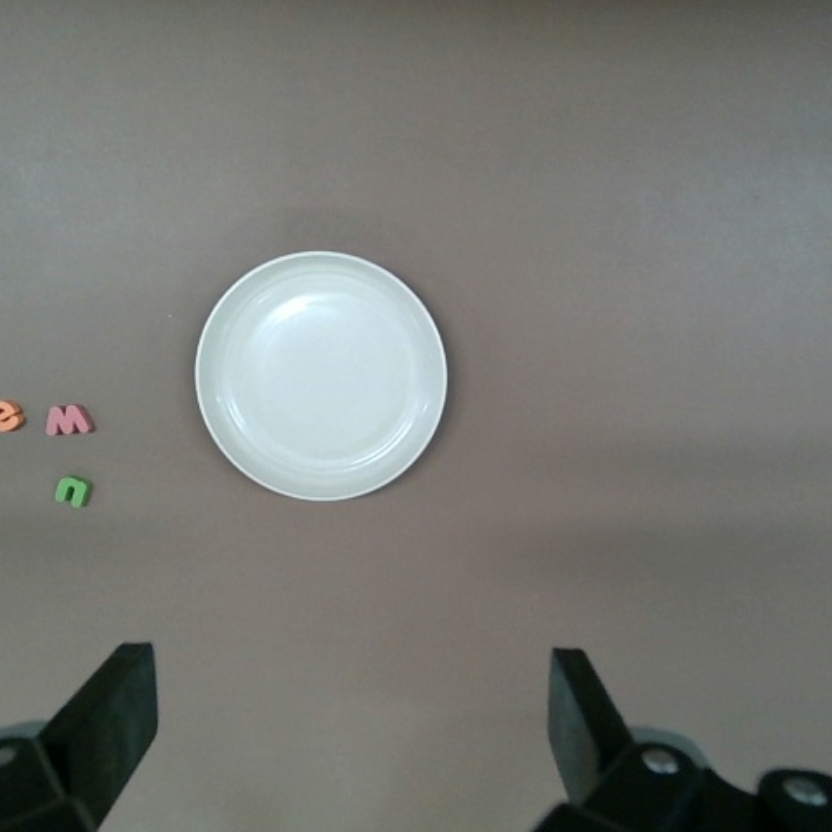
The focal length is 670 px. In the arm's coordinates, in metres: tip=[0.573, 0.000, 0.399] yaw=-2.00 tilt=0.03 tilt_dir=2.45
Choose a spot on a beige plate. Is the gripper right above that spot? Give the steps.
Beige plate: at (321, 375)
Where the gripper would land: (389, 419)
Error right in the picture ≈ -0.055 m
Error up in the picture ≈ 0.039 m
Picture right, in the arm's axes = (cos(yaw), sin(yaw)) = (cos(-2.00), sin(-2.00)) = (-0.416, -0.909)
Picture up, in the arm's axes = (-sin(yaw), cos(yaw)) = (0.909, -0.416)
Move = error right × picture right + error up × picture up = -0.055 × (-0.416, -0.909) + 0.039 × (0.909, -0.416) = (0.058, 0.034) m
Target = tip + move = (0.573, 0.000) + (0.058, 0.034) = (0.631, 0.034) m
Length of the move = √(0.058² + 0.034²) = 0.067 m
Lined up (within 0.02 m)? 0.067 ≥ 0.02, so no
